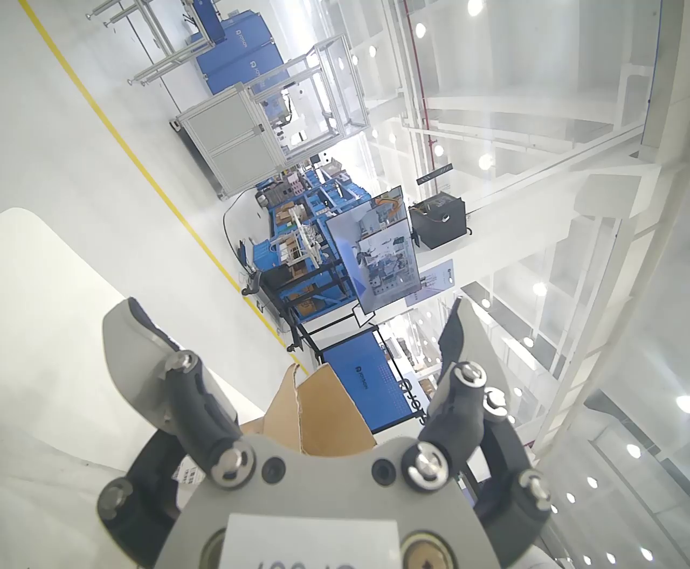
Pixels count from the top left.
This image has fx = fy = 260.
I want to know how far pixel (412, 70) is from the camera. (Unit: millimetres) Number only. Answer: 4987
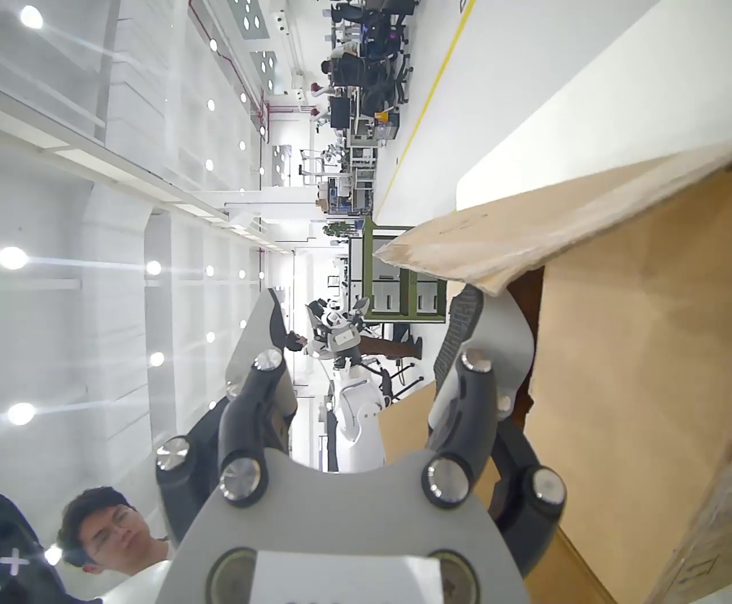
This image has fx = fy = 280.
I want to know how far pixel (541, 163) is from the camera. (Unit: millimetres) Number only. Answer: 390
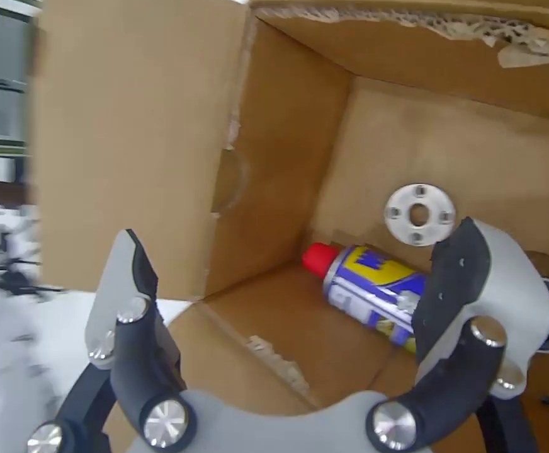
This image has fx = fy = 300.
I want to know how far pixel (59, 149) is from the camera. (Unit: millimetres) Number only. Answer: 216
